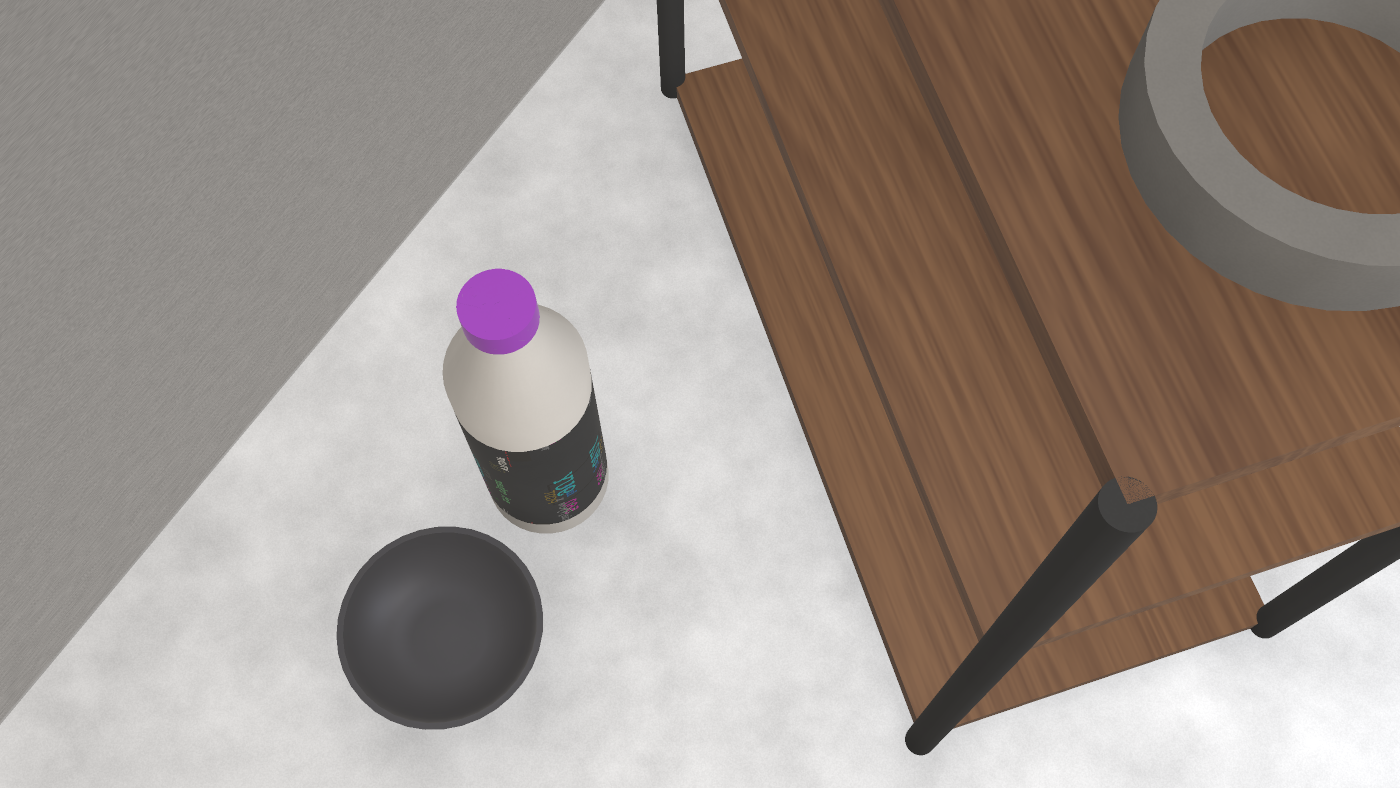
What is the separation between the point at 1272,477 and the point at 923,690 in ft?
0.673

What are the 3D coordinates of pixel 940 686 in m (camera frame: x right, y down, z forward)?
(0.112, 0.136, 0.657)

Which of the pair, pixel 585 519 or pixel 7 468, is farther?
pixel 7 468

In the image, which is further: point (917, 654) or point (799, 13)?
point (917, 654)

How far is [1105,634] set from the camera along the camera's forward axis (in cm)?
66.6

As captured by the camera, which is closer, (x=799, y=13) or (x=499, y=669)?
(x=799, y=13)

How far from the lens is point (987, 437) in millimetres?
523

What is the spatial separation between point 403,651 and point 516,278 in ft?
0.743

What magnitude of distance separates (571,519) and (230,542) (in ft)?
0.557

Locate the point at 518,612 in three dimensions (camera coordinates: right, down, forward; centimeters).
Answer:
(-8.6, 10.4, 67.0)

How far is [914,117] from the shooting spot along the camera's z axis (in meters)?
0.577

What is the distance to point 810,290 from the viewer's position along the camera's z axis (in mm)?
737

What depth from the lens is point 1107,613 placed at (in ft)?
1.632

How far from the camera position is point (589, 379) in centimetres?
59.1

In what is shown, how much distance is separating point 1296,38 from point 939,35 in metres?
0.098

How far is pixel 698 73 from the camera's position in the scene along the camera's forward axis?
2.589 feet

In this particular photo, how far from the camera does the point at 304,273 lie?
59.50 inches
